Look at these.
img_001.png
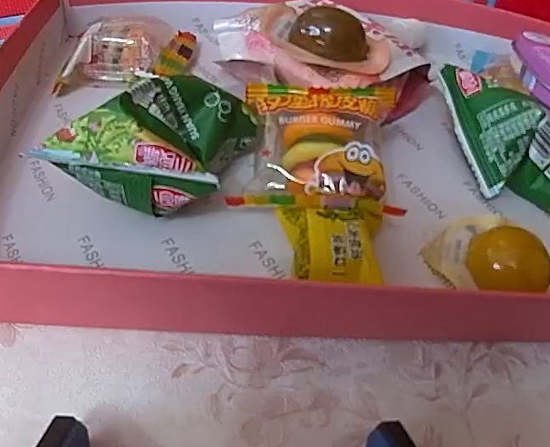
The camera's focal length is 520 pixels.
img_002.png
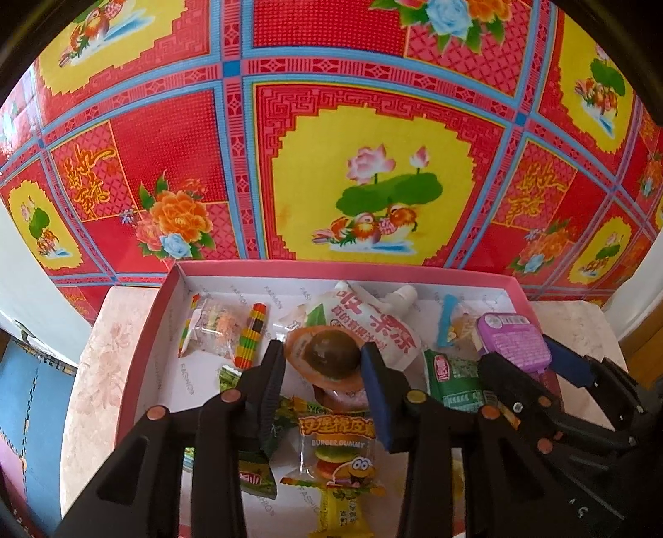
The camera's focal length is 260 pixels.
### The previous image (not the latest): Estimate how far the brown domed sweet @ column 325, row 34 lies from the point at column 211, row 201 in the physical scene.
The direct distance between the point at column 211, row 201 and the brown domed sweet @ column 325, row 34 works out to 2.8 in.

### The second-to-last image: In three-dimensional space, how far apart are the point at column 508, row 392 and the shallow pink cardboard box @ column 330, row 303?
distance from the point at column 508, row 392 to the shallow pink cardboard box @ column 330, row 303 is roughly 2.5 in

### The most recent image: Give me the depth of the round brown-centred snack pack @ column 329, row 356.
Along the camera's viewing axis, the round brown-centred snack pack @ column 329, row 356 is 4.5 in out.

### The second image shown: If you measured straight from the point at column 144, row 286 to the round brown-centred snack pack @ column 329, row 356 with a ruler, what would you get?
Measured in 3D, the distance from the point at column 144, row 286 to the round brown-centred snack pack @ column 329, row 356 is 7.0 in.

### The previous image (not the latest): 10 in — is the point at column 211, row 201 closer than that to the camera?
Yes

